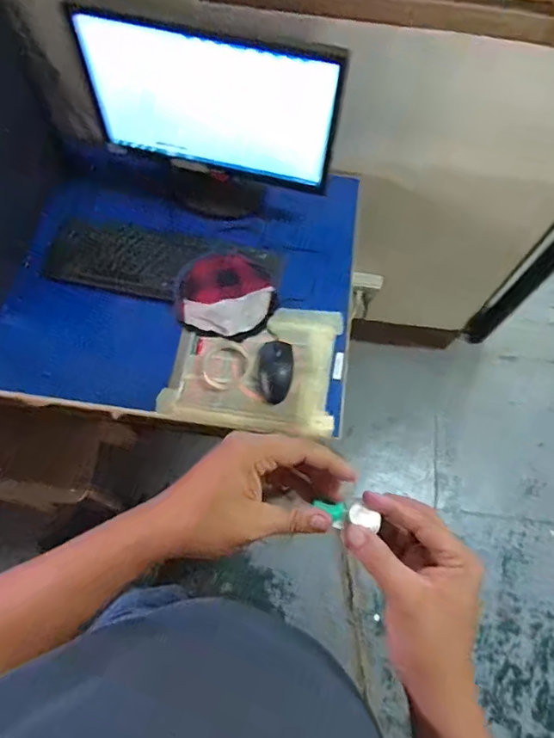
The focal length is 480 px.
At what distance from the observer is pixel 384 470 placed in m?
1.606

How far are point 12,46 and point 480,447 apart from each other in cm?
161.7

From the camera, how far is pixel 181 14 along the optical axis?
2.695 ft

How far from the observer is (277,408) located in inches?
32.29

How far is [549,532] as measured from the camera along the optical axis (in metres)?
1.549

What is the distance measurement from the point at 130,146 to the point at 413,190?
835 millimetres

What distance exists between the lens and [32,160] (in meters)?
0.942

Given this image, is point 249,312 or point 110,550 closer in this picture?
point 110,550

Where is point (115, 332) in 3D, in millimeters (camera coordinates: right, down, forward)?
(-384, -87, 1144)

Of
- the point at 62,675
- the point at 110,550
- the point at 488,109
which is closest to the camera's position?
the point at 62,675

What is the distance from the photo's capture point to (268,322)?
0.880 metres

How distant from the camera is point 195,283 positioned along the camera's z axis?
36.69 inches

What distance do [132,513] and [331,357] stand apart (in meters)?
0.562

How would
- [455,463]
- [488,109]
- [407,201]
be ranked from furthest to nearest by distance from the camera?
1. [455,463]
2. [407,201]
3. [488,109]

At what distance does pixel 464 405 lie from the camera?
5.518 feet

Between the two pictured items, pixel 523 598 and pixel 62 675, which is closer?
pixel 62 675

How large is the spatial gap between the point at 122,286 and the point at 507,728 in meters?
1.605

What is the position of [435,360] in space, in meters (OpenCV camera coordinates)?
(0.582, -0.030, 1.764)

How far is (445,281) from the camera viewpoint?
147.8 cm

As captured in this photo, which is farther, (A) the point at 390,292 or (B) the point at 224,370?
(A) the point at 390,292

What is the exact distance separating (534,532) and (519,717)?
0.521 meters

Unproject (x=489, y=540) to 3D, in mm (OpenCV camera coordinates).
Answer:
(677, 546, 1530)

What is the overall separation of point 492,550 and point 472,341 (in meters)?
0.718
